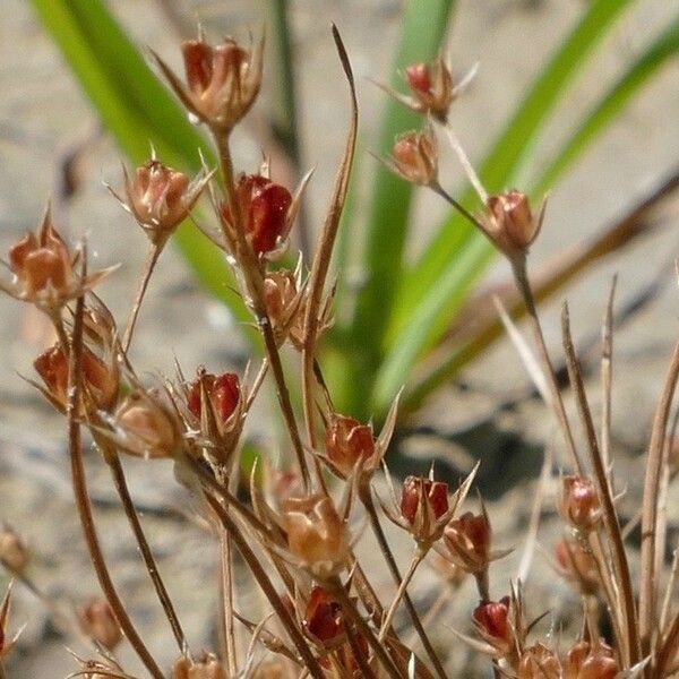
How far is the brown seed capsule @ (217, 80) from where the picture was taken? 9.9 cm
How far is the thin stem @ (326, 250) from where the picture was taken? 11.1 cm
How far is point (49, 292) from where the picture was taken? 9.9 cm
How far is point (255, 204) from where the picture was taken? 10.6 cm
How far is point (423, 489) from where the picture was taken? 10.8 cm
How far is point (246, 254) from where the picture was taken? 10.3 cm
